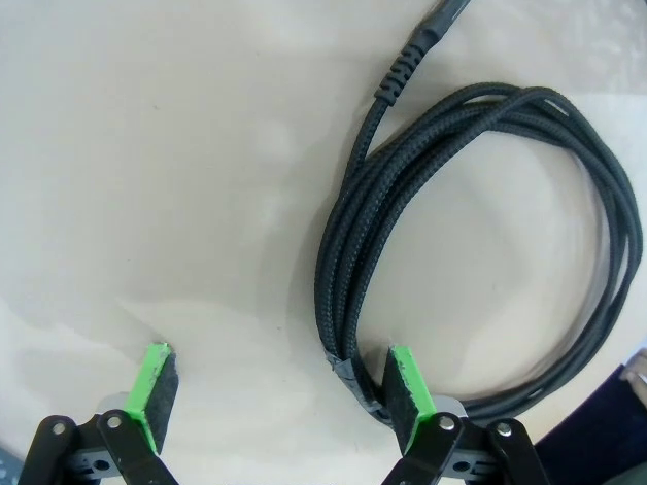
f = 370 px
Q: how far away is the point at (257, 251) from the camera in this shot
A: 12.2 centimetres
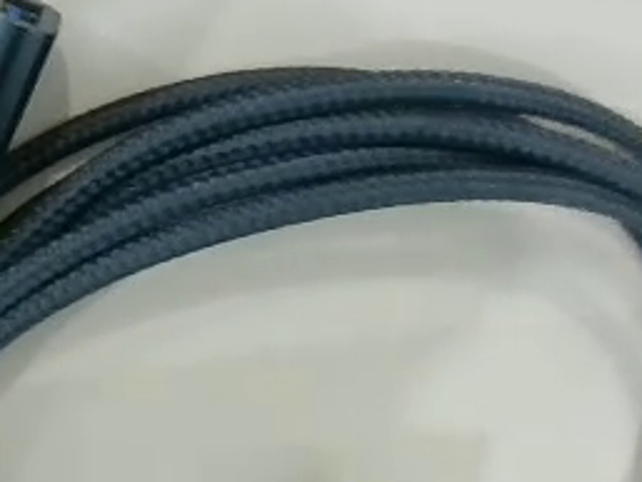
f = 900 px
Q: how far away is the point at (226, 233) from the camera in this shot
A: 11.9 centimetres
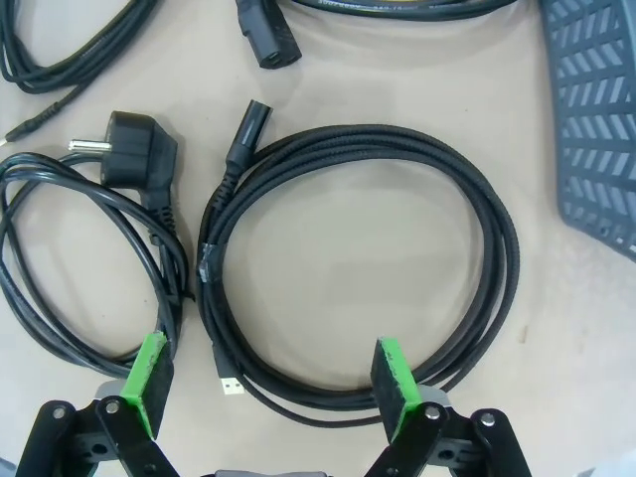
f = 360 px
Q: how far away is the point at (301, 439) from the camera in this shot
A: 22.2 centimetres
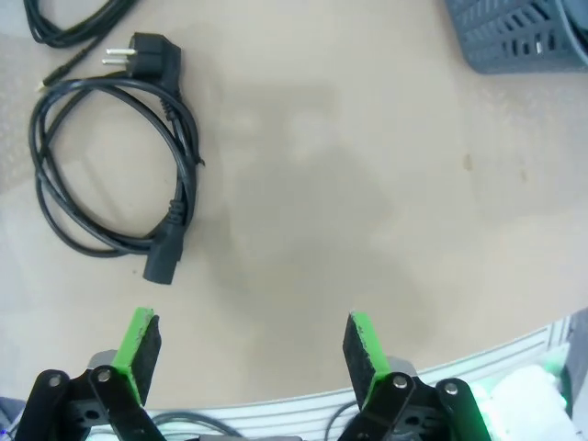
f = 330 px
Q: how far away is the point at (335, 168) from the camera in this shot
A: 23.6 centimetres
